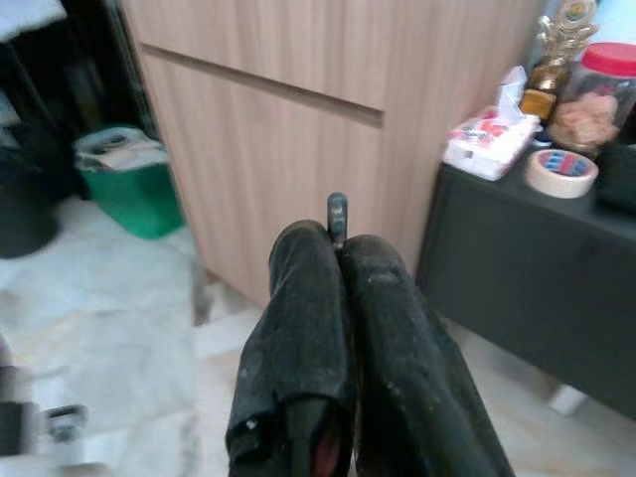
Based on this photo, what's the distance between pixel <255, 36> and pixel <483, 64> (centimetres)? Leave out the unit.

37.4

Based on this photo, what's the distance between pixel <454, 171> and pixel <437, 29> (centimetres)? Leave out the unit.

24.9

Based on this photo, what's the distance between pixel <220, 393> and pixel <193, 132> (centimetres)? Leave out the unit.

61.9

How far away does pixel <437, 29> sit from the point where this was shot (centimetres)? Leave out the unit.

49.5

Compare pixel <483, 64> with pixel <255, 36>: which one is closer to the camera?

pixel <255, 36>

